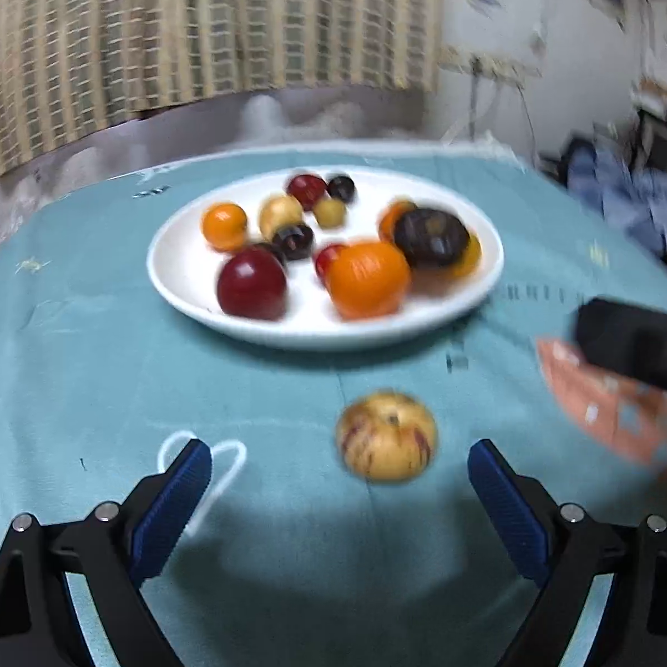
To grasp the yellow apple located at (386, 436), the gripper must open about 40 millimeters.
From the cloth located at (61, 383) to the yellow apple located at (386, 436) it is 194 millimeters.
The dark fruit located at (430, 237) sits 174 millimeters from the camera.
